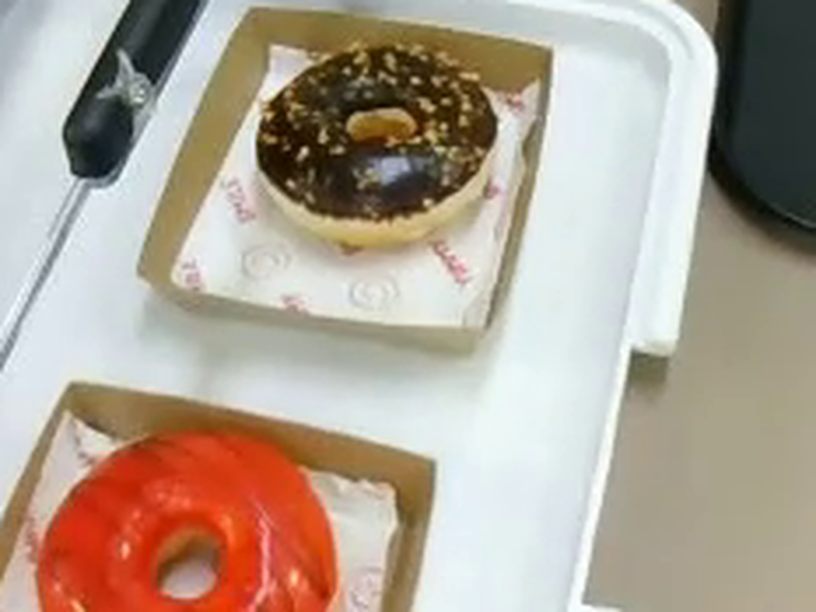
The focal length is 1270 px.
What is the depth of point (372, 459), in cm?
40.6
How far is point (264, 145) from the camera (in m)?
0.482
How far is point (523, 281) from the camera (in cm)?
47.4
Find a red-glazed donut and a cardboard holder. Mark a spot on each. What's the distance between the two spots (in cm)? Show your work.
Red-glazed donut: at (169, 494), depth: about 38.7 cm
Cardboard holder: at (513, 64), depth: about 51.2 cm
Offset in the image plane: about 19.8 cm
Depth offset = 51.2 - 38.7 = 12.5 cm
Distance = sqrt(offset in the image plane^2 + depth offset^2) = sqrt(19.8^2 + 12.5^2) = 23.4 cm
